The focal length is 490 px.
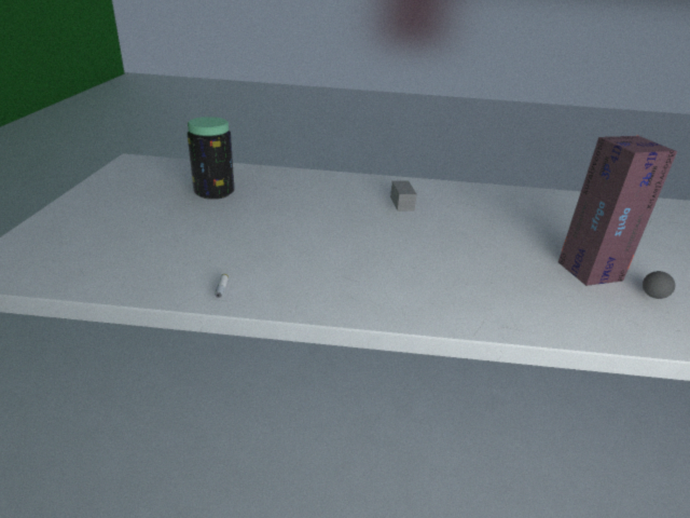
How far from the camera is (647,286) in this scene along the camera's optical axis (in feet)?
2.276

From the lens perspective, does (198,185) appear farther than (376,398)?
No

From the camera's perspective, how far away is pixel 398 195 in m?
0.900

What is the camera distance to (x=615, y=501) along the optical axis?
1.222m

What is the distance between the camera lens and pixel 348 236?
0.815 metres

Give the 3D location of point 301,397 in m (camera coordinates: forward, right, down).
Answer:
(1.458, -0.130, 0.414)

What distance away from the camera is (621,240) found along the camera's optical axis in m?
0.692

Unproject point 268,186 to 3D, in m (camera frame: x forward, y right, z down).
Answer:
(0.979, -0.153, -0.146)

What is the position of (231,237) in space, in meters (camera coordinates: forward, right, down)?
(0.790, -0.184, -0.034)

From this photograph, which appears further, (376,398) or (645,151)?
(376,398)

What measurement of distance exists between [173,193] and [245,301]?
384 millimetres

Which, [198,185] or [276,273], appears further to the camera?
[198,185]

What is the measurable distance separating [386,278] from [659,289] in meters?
0.380

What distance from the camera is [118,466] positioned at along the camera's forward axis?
1231 mm

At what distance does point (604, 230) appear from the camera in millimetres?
678

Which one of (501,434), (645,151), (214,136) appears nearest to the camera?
(645,151)

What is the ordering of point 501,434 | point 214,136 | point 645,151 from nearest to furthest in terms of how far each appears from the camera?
point 645,151 → point 214,136 → point 501,434

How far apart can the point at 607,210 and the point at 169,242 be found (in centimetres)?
64.5

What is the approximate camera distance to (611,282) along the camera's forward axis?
73.3 centimetres

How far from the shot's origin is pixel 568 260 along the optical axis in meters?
0.753

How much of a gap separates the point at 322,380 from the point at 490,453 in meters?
0.525

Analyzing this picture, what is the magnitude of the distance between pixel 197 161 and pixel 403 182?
383 millimetres

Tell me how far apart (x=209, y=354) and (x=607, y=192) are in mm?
1290
